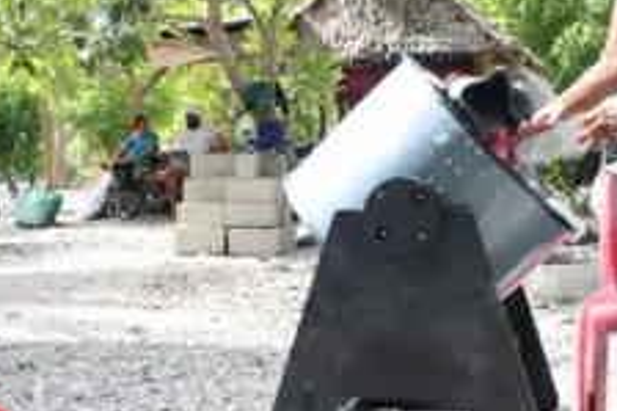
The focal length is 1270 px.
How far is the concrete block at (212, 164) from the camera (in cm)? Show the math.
Edge pixels: (189, 165), (234, 164)
True span ≈ 37.9 cm
Span in pixels = sqrt((234 - 189)^2 + (165 - 164)^2) = 45 px
Distance = focal length * true span / span in pixels = 1270 * 37.9 / 45 = 1069.6 cm
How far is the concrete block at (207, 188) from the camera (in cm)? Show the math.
Edge pixels: (182, 187), (225, 189)
True span ≈ 35.9 cm
Span in pixels = sqrt((225 - 182)^2 + (189 - 187)^2) = 43 px
Distance = focal length * true span / span in pixels = 1270 * 35.9 / 43 = 1060.3 cm
